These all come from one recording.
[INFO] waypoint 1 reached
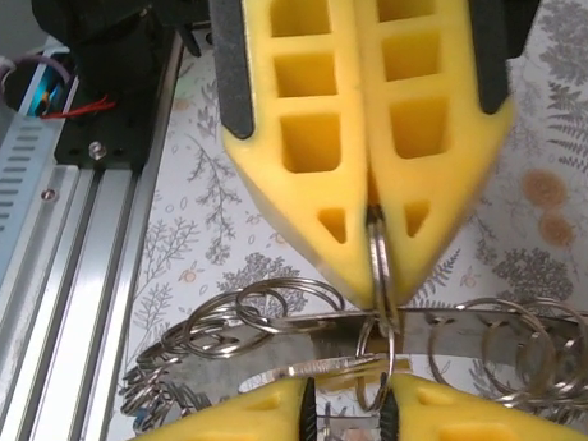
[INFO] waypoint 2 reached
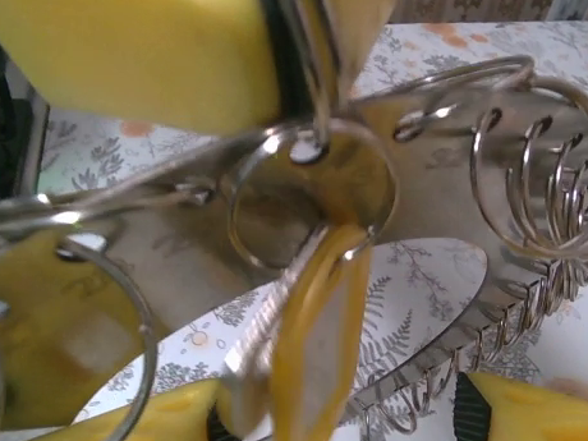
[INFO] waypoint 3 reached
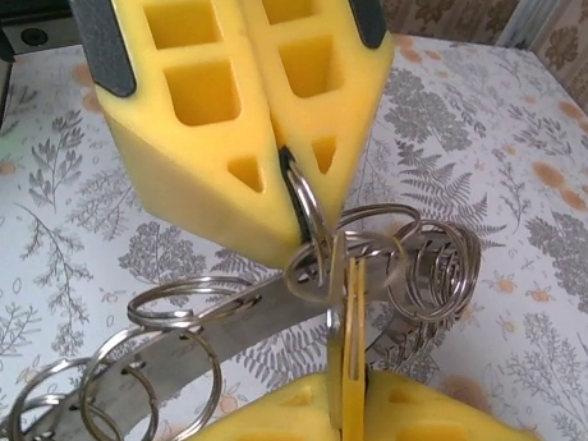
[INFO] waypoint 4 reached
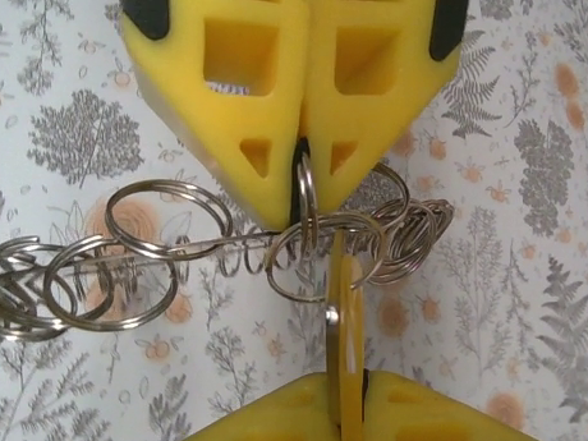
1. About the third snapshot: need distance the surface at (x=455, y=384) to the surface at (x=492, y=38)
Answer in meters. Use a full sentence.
The vector from the surface at (x=455, y=384) to the surface at (x=492, y=38) has a length of 0.688 m.
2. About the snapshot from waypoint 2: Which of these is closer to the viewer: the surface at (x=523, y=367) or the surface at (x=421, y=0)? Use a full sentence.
Out of the surface at (x=523, y=367) and the surface at (x=421, y=0), closest to the camera is the surface at (x=523, y=367).
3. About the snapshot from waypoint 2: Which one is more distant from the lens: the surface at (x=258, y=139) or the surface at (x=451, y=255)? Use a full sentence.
Of the surface at (x=258, y=139) and the surface at (x=451, y=255), the one farther from the camera is the surface at (x=451, y=255).
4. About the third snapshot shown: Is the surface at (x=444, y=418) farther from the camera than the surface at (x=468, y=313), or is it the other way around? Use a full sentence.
In terms of distance to the camera, between the surface at (x=444, y=418) and the surface at (x=468, y=313) the larger belongs to the surface at (x=468, y=313).
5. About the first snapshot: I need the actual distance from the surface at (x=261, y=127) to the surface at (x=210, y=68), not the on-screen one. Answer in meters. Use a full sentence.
The actual distance between the surface at (x=261, y=127) and the surface at (x=210, y=68) is close to 0.421 m.
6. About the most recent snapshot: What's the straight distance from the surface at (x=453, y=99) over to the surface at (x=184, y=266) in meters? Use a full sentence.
A straight line from the surface at (x=453, y=99) to the surface at (x=184, y=266) would be 0.285 m long.
